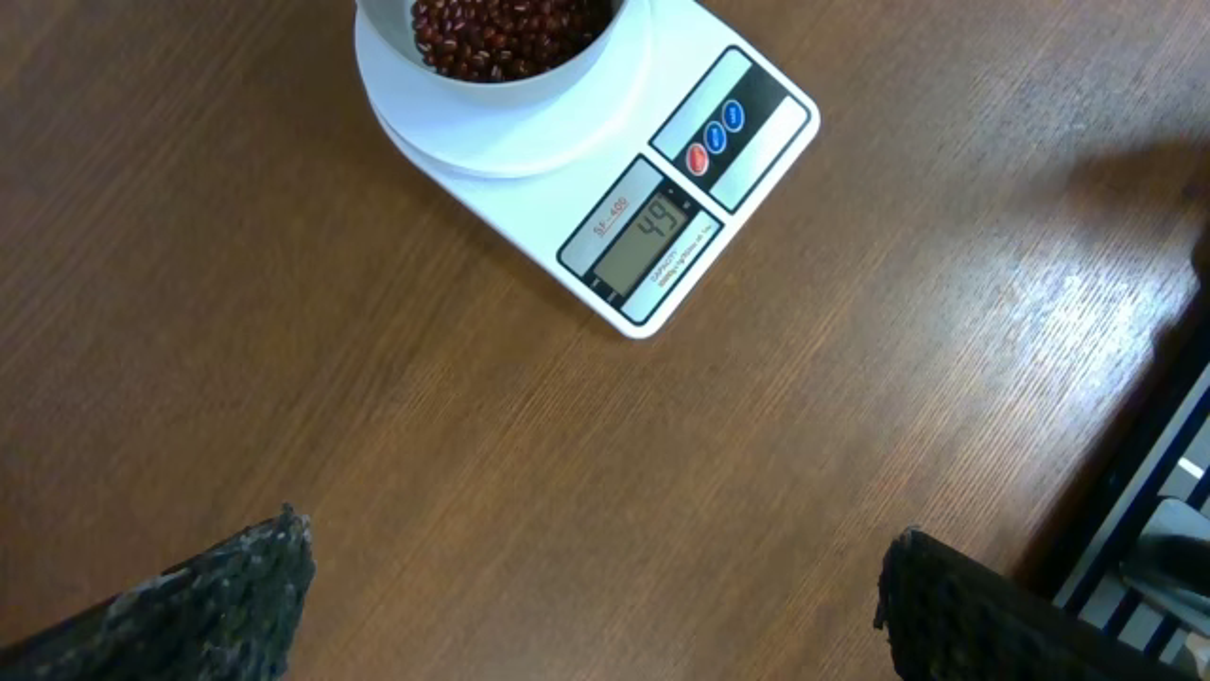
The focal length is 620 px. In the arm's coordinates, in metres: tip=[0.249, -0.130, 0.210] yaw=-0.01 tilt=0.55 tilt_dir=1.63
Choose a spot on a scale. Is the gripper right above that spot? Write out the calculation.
Scale: at (619, 173)
Where the gripper would land: (622, 449)
Error right in the picture ≈ -0.002 m
Error up in the picture ≈ 0.137 m
Picture right, in the arm's axes = (cos(yaw), sin(yaw)) = (cos(-0.01), sin(-0.01)) = (1.000, -0.010)
Picture up, in the arm's axes = (-sin(yaw), cos(yaw)) = (0.010, 1.000)
Move = error right · picture right + error up · picture up = -0.002 · (1.000, -0.010) + 0.137 · (0.010, 1.000) = (-0.001, 0.137) m
Target = tip + move = (0.249, -0.130) + (-0.001, 0.137) = (0.248, 0.007) m
Length of the move = √((-0.001)² + 0.137²) = 0.137 m
Lined up (within 0.02 m)? 0.137 ≥ 0.02, so no
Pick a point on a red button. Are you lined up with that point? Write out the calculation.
Red button: at (700, 159)
Where the gripper would land: (622, 449)
Error right in the picture ≈ 0.039 m
Error up in the picture ≈ 0.145 m
Picture right, in the arm's axes = (cos(yaw), sin(yaw)) = (cos(-0.01), sin(-0.01)) = (1.000, -0.010)
Picture up, in the arm's axes = (-sin(yaw), cos(yaw)) = (0.010, 1.000)
Move = error right · picture right + error up · picture up = 0.039 · (1.000, -0.010) + 0.145 · (0.010, 1.000) = (0.040, 0.145) m
Target = tip + move = (0.249, -0.130) + (0.040, 0.145) = (0.289, 0.015) m
Length of the move = √(0.040² + 0.145²) = 0.150 m
Lined up (within 0.02 m)? 0.150 ≥ 0.02, so no
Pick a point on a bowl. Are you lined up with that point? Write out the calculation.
Bowl: at (473, 91)
Where the gripper would land: (622, 449)
Error right in the picture ≈ -0.059 m
Error up in the picture ≈ 0.148 m
Picture right, in the arm's axes = (cos(yaw), sin(yaw)) = (cos(-0.01), sin(-0.01)) = (1.000, -0.010)
Picture up, in the arm's axes = (-sin(yaw), cos(yaw)) = (0.010, 1.000)
Move = error right · picture right + error up · picture up = -0.059 · (1.000, -0.010) + 0.148 · (0.010, 1.000) = (-0.058, 0.149) m
Target = tip + move = (0.249, -0.130) + (-0.058, 0.149) = (0.191, 0.019) m
Length of the move = √((-0.058)² + 0.149²) = 0.160 m
Lined up (within 0.02 m)? 0.160 ≥ 0.02, so no
